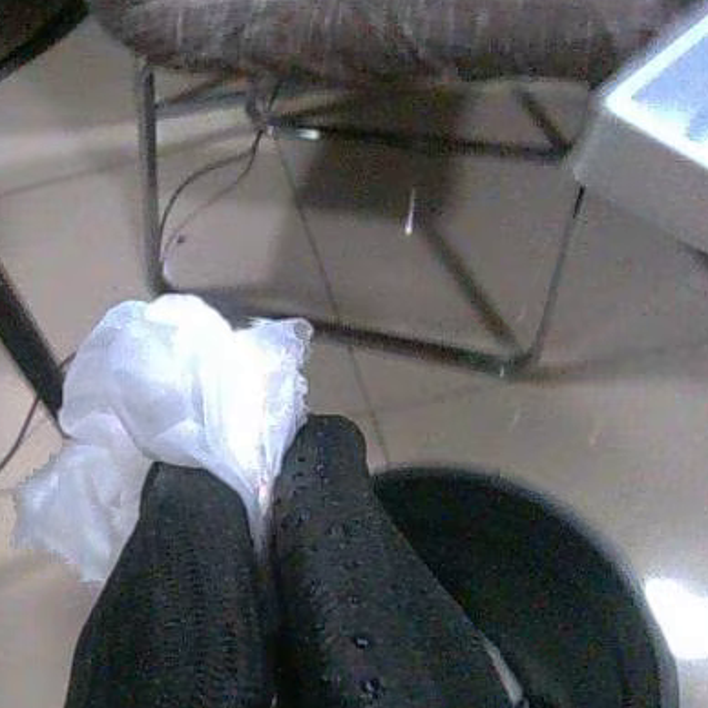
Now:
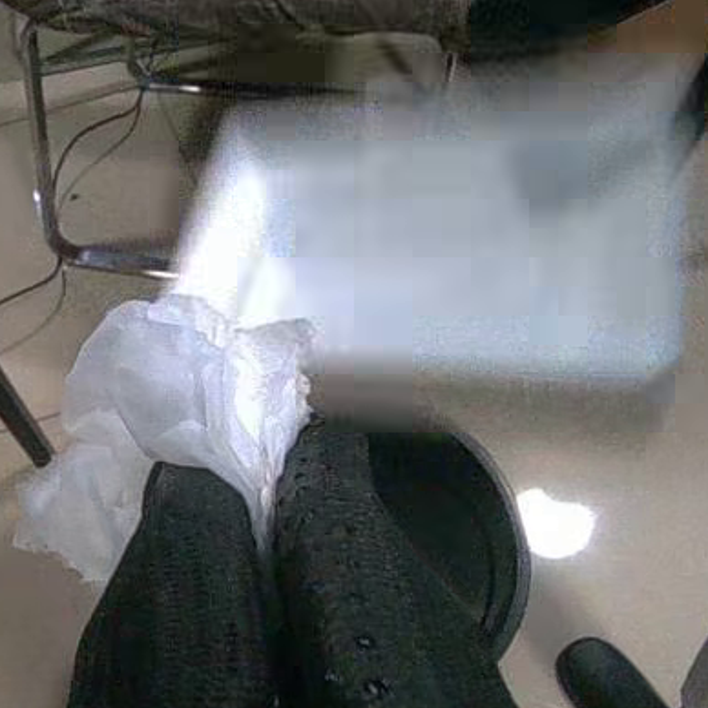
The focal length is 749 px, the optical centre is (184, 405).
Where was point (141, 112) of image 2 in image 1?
[256, 156]
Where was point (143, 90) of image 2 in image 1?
[260, 134]
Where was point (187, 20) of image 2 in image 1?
[309, 64]
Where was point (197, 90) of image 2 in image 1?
[317, 135]
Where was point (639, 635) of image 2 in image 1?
out of view
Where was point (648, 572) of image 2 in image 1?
out of view
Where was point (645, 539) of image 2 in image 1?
out of view
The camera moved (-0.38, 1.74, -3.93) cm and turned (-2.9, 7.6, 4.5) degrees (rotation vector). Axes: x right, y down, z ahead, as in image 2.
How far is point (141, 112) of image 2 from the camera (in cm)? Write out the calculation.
In image 1: (256, 156)
Lens distortion: small
With the camera's turn undone = (256, 156) rotated by (2.9, -7.6, -4.5) degrees = (135, 113)
Parallax in x = 135 − 141 = -6 px, too small to triangulate
Estimated depth ≈ 108.4 cm
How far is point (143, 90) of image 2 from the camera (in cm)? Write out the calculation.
In image 1: (260, 134)
Lens distortion: small
With the camera's turn undone = (260, 134) rotated by (2.9, -7.6, -4.5) degrees = (138, 90)
Parallax in x = 138 − 143 = -5 px, too small to triangulate
Estimated depth ≈ 110.8 cm
